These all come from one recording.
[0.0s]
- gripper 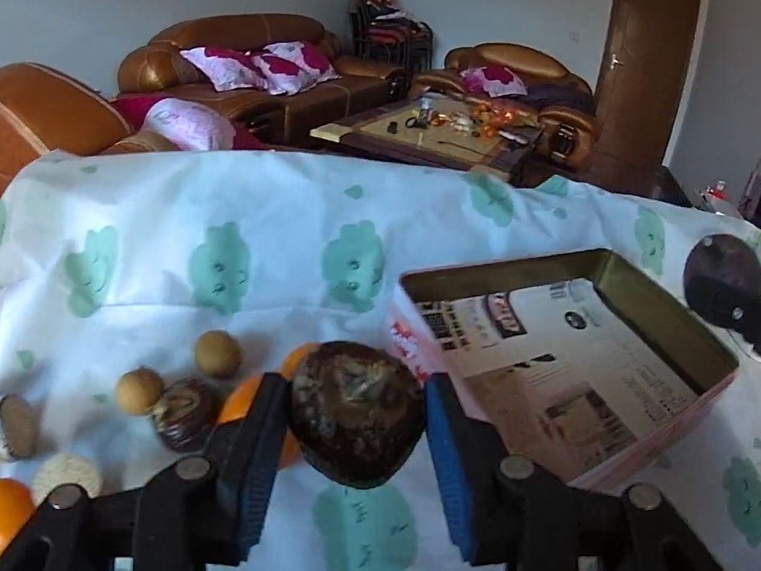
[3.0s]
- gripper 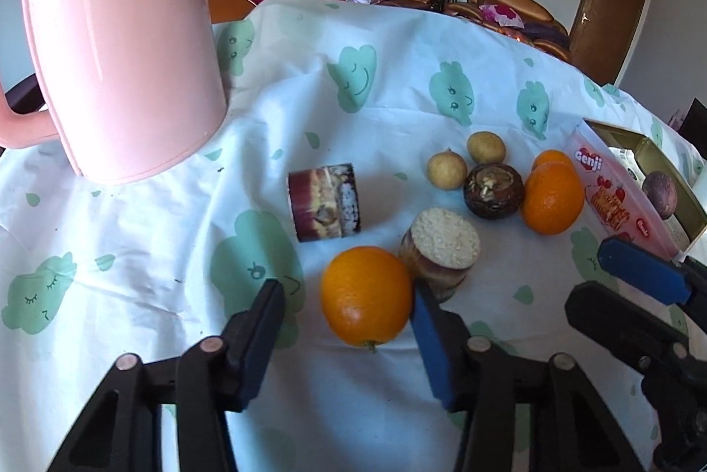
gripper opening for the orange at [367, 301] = 1.4 in
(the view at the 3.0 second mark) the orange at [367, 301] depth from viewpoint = 4.0 in
